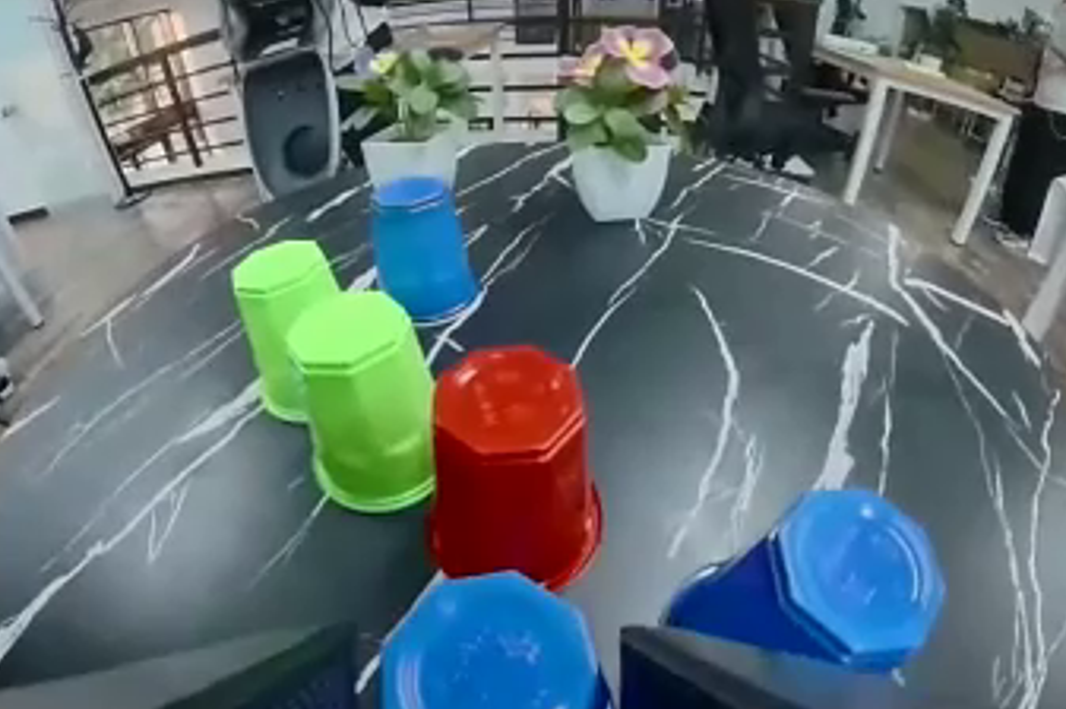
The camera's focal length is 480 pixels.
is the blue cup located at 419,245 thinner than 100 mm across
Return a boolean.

true

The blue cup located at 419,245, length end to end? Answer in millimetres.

around 90 mm

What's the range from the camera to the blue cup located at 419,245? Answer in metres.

around 0.278 m

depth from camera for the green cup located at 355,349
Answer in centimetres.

around 16.8 cm

